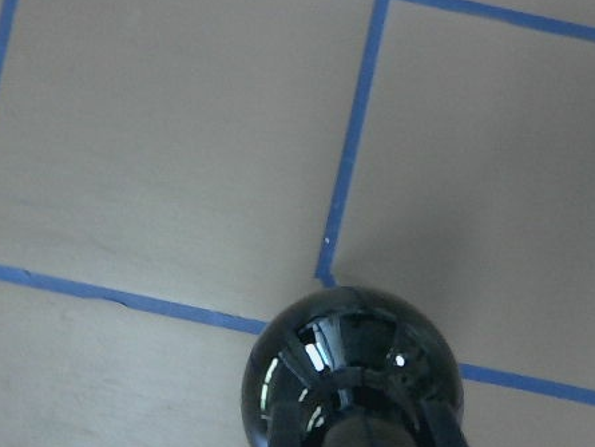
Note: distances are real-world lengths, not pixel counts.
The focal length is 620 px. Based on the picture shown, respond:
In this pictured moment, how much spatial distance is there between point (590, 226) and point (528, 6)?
15.3 cm

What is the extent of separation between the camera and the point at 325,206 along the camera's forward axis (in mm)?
411

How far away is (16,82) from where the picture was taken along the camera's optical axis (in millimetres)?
414

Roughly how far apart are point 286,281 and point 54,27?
9.01 inches

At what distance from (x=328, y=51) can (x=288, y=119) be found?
53mm

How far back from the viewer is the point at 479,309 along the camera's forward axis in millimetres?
410

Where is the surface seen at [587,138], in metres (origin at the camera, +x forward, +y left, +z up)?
(0.408, -0.194, 0.057)

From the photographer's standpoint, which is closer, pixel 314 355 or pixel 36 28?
pixel 314 355

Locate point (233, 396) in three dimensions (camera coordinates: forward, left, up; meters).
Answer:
(0.414, 0.043, -0.115)

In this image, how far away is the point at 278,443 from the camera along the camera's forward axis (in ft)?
0.448

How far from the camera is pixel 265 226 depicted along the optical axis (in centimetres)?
41.2

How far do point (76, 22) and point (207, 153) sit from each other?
0.123m

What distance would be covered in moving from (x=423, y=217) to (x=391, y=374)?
0.232 metres

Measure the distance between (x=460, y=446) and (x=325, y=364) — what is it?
65 mm

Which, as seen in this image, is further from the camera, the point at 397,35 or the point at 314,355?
the point at 397,35

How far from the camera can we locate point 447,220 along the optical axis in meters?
0.410

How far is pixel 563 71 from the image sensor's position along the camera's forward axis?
40.8 centimetres

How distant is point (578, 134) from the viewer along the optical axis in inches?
16.05

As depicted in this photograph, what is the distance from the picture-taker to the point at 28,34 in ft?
1.357

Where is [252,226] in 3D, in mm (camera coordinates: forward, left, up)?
(413, 30, -2)

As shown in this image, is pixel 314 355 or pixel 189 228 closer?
pixel 314 355
